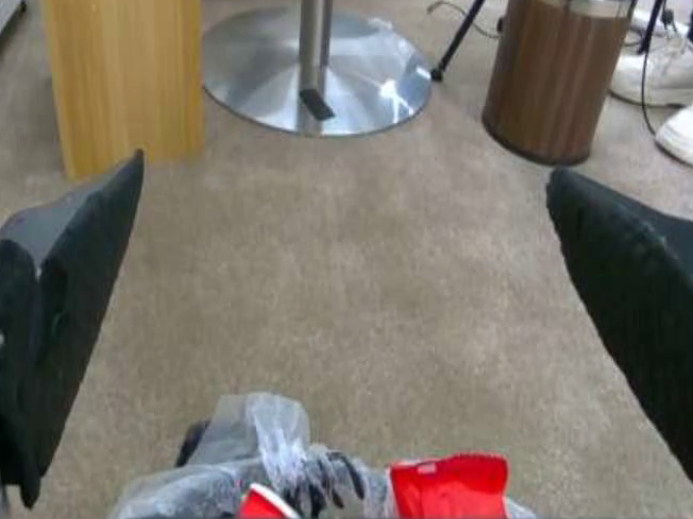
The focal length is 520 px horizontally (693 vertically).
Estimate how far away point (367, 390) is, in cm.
62.0
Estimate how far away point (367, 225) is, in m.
0.82
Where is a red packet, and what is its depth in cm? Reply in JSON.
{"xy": [446, 485], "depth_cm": 23.6}
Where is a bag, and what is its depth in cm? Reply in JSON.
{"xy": [266, 459], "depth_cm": 25.3}
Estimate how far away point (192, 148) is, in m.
0.90
